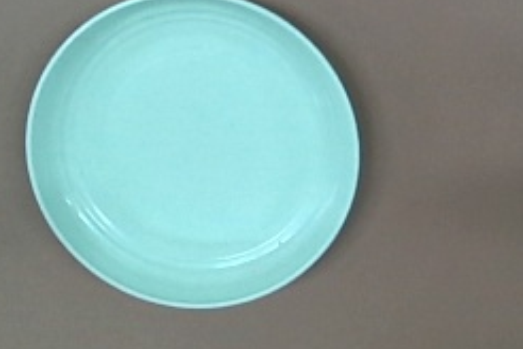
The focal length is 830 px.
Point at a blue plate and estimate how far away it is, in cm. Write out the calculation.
Position in the image: (192, 141)
Endpoints: (76, 32), (309, 265)
Size in the image = √((309 - 76)² + (265 - 32)²) = 330 px
Actual size ≈ 19.8 cm
Distance = focal length × actual size / size in the image = 830 × 19.8 / 330 = 49.8 cm
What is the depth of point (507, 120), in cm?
50.3
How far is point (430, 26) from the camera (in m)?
0.491
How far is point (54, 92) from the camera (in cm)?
48.9
